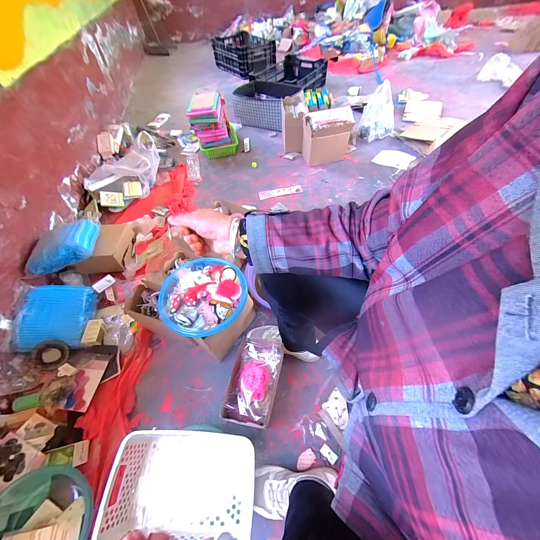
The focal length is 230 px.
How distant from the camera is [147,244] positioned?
105.6cm

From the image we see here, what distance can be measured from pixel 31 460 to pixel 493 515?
0.922 m

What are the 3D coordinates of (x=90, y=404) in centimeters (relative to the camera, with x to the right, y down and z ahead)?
(-53.5, 40.2, 68.4)

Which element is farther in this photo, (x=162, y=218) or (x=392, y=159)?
(x=392, y=159)

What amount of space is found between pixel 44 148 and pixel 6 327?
33.16 inches

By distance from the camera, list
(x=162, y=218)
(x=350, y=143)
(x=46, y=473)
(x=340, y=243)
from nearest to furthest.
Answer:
(x=340, y=243), (x=46, y=473), (x=162, y=218), (x=350, y=143)

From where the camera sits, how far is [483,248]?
0.169 metres

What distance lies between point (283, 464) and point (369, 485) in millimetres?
387

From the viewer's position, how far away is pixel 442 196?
187mm

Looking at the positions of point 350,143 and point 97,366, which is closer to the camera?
point 97,366

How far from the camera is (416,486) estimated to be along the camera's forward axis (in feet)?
0.576

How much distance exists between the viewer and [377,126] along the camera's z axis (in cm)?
151.4

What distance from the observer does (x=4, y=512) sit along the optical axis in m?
0.536

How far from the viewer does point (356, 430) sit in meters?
0.304

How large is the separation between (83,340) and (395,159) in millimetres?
1742

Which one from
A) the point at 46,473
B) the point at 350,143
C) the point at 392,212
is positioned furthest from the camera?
the point at 350,143

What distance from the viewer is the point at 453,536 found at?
148mm

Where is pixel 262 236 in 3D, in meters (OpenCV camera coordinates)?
(-0.011, -0.049, 0.344)

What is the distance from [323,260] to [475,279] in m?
0.199

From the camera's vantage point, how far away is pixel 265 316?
83.4 cm

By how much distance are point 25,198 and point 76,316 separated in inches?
21.53

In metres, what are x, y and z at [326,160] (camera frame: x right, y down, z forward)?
(0.346, -0.672, 1.415)

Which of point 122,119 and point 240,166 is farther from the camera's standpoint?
point 122,119
